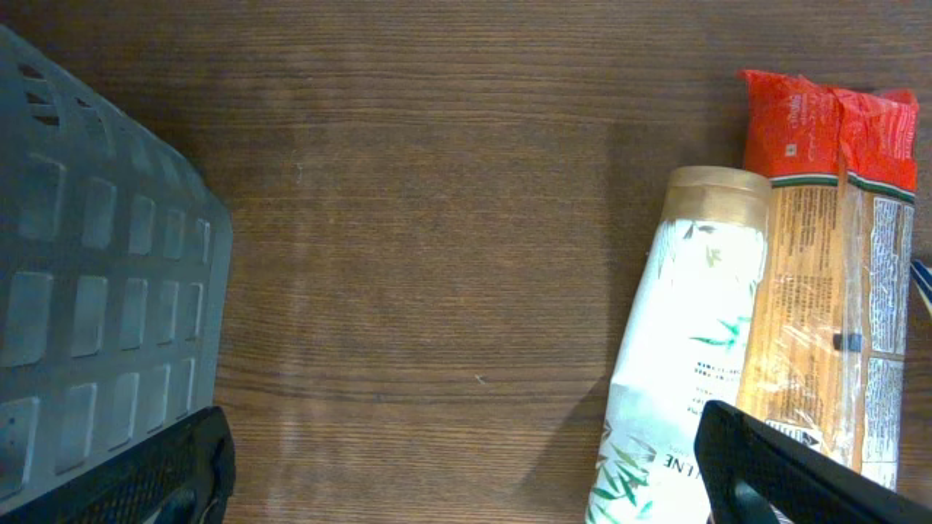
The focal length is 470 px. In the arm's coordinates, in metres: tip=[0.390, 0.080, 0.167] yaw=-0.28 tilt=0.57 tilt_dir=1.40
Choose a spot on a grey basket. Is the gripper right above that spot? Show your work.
Grey basket: pixel (118, 235)
Spot straight below the gripper: (485, 358)
Error right in the picture ≈ -0.131 m
Error up in the picture ≈ 0.051 m
Picture right, in the arm's axes = (cos(yaw), sin(yaw)) = (cos(-0.28), sin(-0.28)) = (0.961, -0.276)
Picture up, in the arm's axes = (-sin(yaw), cos(yaw)) = (0.276, 0.961)
Move = error right × picture right + error up × picture up = -0.131 × (0.961, -0.276) + 0.051 × (0.276, 0.961) = (-0.112, 0.085) m
Goal = tip + move = (0.390, 0.080) + (-0.112, 0.085) = (0.278, 0.165) m
Distance to move = √((-0.112)² + 0.085²) = 0.141 m
Lined up (within 0.02 m)? 0.141 ≥ 0.02, so no
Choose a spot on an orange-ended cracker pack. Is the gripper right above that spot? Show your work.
Orange-ended cracker pack: pixel (830, 133)
Spot straight below the gripper: (485, 358)
Error right in the picture ≈ 0.171 m
Error up in the picture ≈ 0.115 m
Picture right, in the arm's axes = (cos(yaw), sin(yaw)) = (cos(-0.28), sin(-0.28)) = (0.961, -0.276)
Picture up, in the arm's axes = (-sin(yaw), cos(yaw)) = (0.276, 0.961)
Move = error right × picture right + error up × picture up = 0.171 × (0.961, -0.276) + 0.115 × (0.276, 0.961) = (0.196, 0.063) m
Goal = tip + move = (0.390, 0.080) + (0.196, 0.063) = (0.586, 0.143) m
Distance to move = √(0.196² + 0.063²) = 0.206 m
Lined up (within 0.02 m)? 0.206 ≥ 0.02, so no
